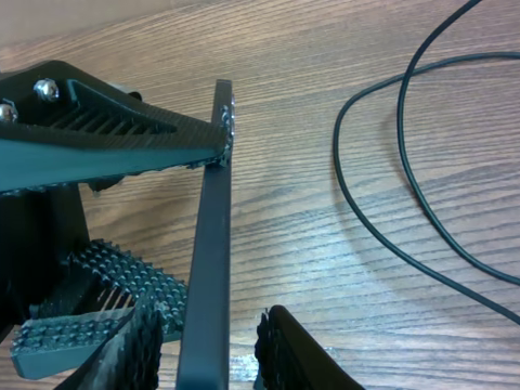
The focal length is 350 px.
Would the jaws have to travel up or down in the wrist-cam image to be aimed directly at the phone at column 208, row 238?
=> Up.
Depth reading at the phone at column 208, row 238? Measure in inches.
=> Approximately 3.3 inches.
